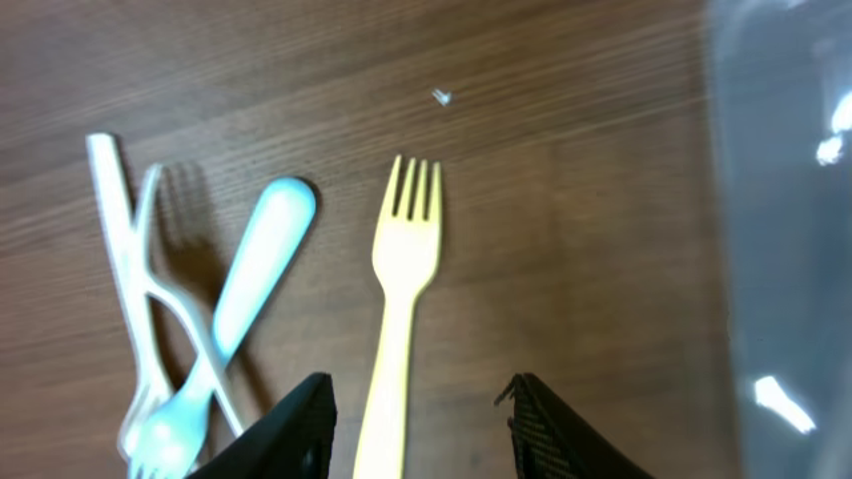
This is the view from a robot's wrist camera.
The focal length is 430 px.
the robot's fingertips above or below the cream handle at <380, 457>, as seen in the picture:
Above.
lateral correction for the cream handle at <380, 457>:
Left.
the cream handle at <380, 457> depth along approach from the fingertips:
6.3 cm.
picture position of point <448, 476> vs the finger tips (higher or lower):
Lower.
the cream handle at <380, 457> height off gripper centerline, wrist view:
Down: 10.4 cm.
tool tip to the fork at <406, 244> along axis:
9.0 cm.
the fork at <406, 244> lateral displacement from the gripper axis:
Left: 0.8 cm.
